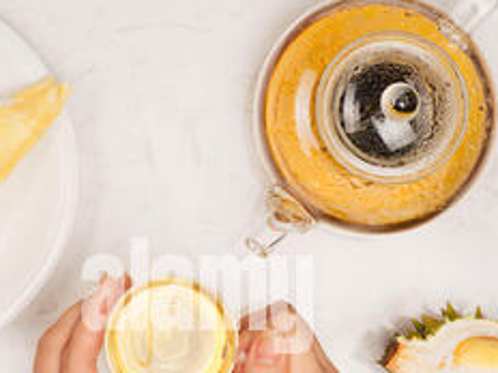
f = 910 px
Out of the spiky durian rind at pixel (x=451, y=316) and the teapot lid, which one is the farther away? Answer in a sentence.
=> Of the spiky durian rind at pixel (x=451, y=316) and the teapot lid, the one sitting further away is the spiky durian rind.
Please give distance of the spiky durian rind at pixel (x=451, y=316) from the teapot lid at pixel (x=391, y=106). I need it in cm. Answer in a sentence.
=> Measured in 3D, the distance from the spiky durian rind at pixel (x=451, y=316) to the teapot lid at pixel (x=391, y=106) is 13.9cm.
Give me the range from the camera to point (x=475, y=133). I need it in cm. Tell me briefly.
=> The camera is separated from point (x=475, y=133) by 48.3cm.
If I'm looking through this camera, how far away is point (x=374, y=256) (cm)? Tell me briefly.
=> In this image, the depth of point (x=374, y=256) is roughly 53.8cm.
